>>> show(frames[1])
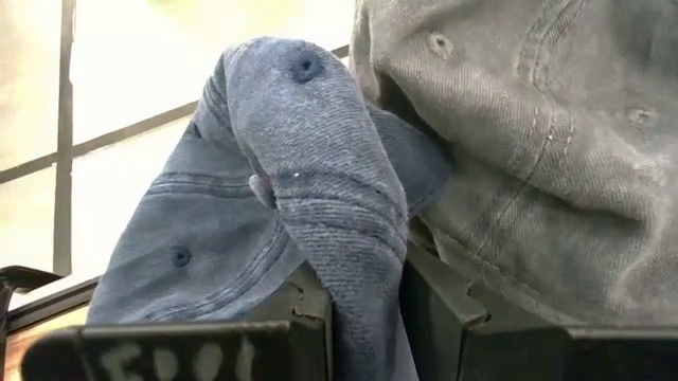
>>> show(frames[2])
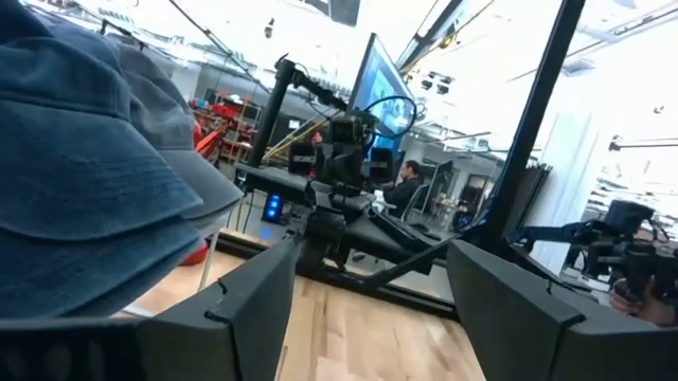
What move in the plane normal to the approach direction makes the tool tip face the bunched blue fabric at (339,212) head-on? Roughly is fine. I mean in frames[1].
Left by 11 mm and up by 24 mm
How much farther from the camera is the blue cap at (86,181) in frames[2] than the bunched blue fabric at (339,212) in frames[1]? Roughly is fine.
103 mm
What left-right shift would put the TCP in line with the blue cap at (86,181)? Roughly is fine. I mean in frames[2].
Left by 149 mm
